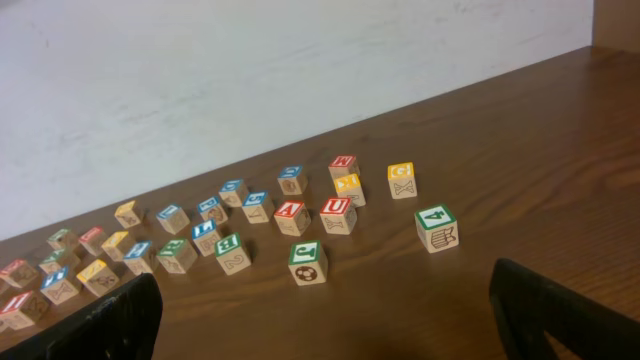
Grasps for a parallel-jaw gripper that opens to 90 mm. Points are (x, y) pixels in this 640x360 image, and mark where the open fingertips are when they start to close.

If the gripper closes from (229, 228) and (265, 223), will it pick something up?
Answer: No

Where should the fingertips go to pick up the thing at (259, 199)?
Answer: [[243, 220], [278, 210]]

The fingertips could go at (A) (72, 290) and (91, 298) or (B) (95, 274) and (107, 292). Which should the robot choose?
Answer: B

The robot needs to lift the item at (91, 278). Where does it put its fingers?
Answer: [[86, 296], [118, 270]]

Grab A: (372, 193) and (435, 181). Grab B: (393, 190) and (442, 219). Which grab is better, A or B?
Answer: A

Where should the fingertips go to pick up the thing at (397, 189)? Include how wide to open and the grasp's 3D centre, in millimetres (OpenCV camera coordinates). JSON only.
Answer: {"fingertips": [[382, 189], [425, 183]], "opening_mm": 51, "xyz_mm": [107, 10, 398]}

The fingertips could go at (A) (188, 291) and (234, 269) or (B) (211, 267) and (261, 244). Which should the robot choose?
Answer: B

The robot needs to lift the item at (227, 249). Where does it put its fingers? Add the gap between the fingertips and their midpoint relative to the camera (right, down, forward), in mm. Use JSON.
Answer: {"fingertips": [[215, 268], [257, 248]], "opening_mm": 54, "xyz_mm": [-94, 94, 379]}

